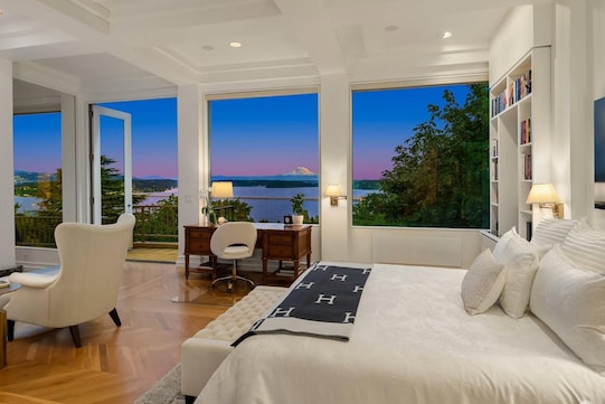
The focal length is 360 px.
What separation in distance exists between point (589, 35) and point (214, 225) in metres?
4.42

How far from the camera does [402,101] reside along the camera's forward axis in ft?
20.3

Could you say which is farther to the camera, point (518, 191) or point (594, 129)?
point (518, 191)

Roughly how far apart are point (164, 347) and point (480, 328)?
2.34 meters

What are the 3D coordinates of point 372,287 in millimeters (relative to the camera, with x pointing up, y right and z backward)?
(-592, 493, -2512)

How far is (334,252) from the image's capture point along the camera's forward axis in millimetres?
5126

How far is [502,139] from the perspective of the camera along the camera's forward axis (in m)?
4.11

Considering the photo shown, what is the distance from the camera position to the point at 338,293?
235 centimetres

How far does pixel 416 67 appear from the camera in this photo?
479cm

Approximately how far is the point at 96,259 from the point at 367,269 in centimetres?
223

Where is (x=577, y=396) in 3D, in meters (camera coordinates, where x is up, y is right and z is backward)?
(-0.72, 1.01, -1.34)

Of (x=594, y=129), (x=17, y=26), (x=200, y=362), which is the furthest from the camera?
(x=17, y=26)

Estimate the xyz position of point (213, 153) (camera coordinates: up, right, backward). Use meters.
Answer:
(0.80, -1.49, -5.90)

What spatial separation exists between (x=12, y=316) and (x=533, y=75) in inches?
188

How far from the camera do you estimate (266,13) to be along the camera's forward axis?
10.5ft

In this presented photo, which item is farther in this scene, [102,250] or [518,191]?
[518,191]

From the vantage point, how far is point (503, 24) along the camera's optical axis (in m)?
3.77

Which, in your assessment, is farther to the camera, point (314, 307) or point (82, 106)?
point (82, 106)

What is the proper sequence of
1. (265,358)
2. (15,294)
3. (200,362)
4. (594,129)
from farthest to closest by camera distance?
(15,294) > (594,129) > (200,362) > (265,358)

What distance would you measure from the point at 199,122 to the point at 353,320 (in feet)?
14.8

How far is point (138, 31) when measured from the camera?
11.5ft

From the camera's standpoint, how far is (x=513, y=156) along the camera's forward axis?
4101mm

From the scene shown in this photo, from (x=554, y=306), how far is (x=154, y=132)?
27.5 feet
